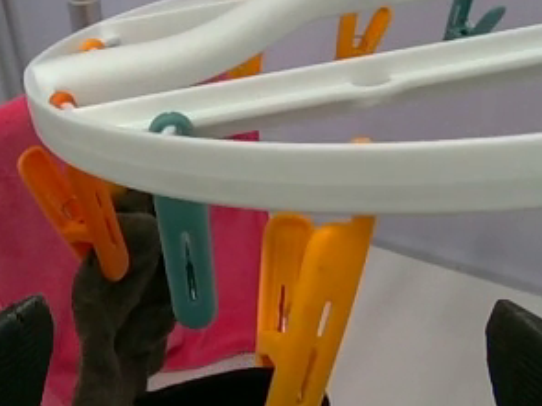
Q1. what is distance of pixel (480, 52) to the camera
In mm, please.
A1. I'd say 207 millimetres.

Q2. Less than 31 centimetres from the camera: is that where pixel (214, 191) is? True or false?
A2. True.

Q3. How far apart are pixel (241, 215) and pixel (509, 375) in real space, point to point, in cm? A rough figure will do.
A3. roughly 50 centimetres

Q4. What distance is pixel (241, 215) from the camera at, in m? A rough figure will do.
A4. 0.63 metres, roughly.

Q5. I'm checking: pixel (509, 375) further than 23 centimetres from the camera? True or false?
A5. False.

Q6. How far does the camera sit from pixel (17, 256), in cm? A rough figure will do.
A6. It's 47 centimetres away.

